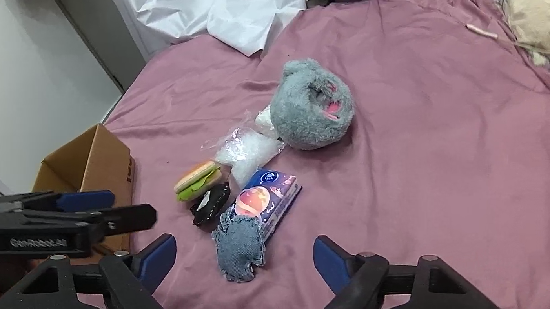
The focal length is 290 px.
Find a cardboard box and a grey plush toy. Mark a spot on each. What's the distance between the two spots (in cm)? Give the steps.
Cardboard box: at (95, 160), depth: about 35.4 cm
Grey plush toy: at (311, 104), depth: about 27.6 cm
Offset in the image plane: about 26.8 cm
Depth offset = 35.4 - 27.6 = 7.8 cm
Total distance = sqrt(offset in the image plane^2 + depth offset^2) = sqrt(26.8^2 + 7.8^2) = 27.9 cm
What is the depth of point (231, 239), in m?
0.251
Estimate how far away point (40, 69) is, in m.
1.186
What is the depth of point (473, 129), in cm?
24.4
